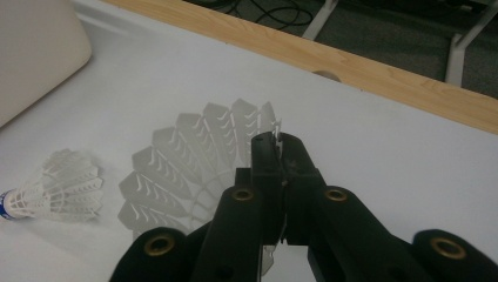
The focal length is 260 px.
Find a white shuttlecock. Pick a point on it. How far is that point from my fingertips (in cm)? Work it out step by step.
Where the fingertips would meet: at (268, 155), depth ≈ 11.2 cm
White shuttlecock: at (59, 196), depth ≈ 19.5 cm
Ahead = object depth - fingertip depth = 19.5 - 11.2 = 8.3 cm
Right of the fingertips ≈ -15.4 cm
Down from the fingertips ≈ 3.7 cm
Total distance = √(ahead² + right² + down²) = √(8.3² + (-15.4)² + 3.7²) = 17.9 cm
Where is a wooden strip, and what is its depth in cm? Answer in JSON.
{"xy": [457, 103], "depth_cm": 35.9}
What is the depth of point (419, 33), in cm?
148.3
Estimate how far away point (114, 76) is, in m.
0.329
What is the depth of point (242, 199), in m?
0.071
